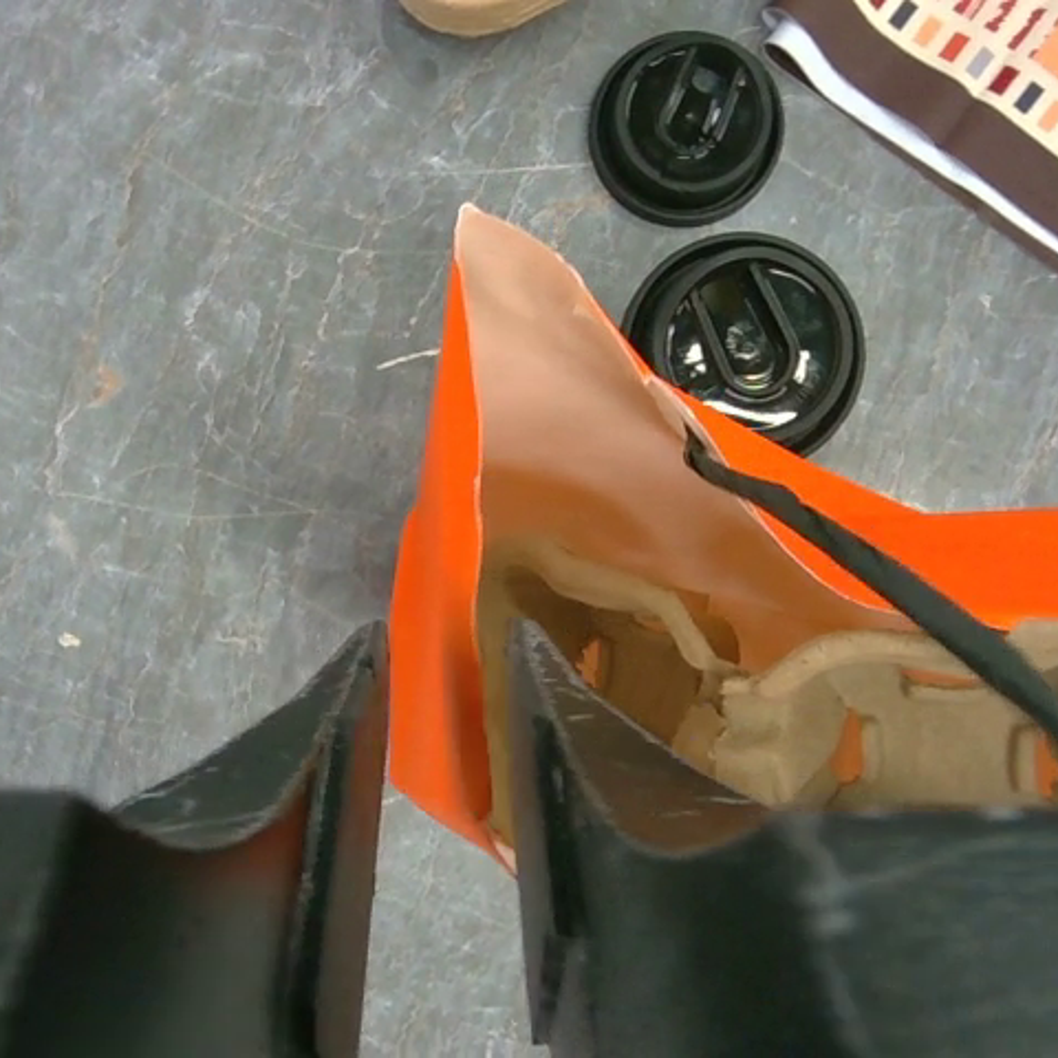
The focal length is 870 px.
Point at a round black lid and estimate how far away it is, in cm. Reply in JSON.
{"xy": [686, 111], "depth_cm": 38.9}
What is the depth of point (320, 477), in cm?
41.5
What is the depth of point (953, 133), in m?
0.398
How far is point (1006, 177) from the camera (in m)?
0.397
